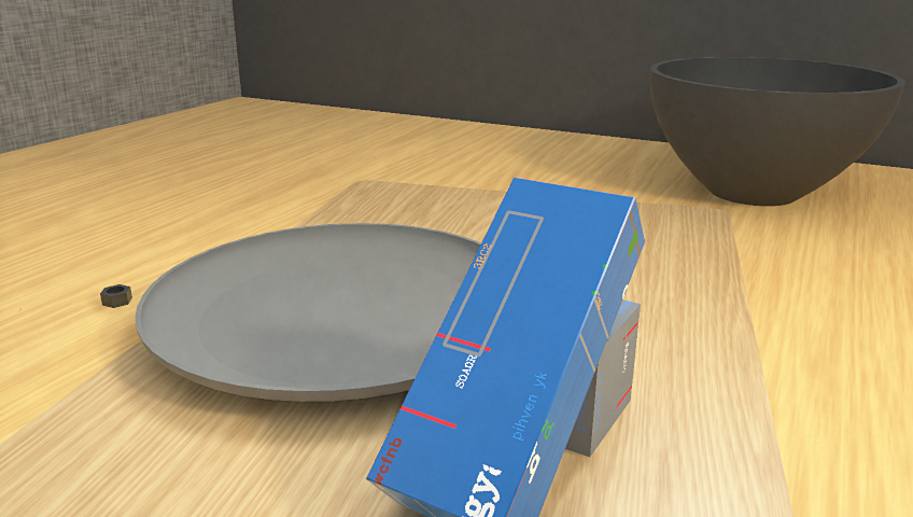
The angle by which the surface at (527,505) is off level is 90 deg.
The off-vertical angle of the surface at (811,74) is 6 deg.
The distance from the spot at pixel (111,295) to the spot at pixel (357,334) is 5 in.
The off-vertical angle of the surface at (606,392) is 0 deg.
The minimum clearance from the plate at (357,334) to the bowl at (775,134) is 7 in.
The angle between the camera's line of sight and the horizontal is 22 deg.
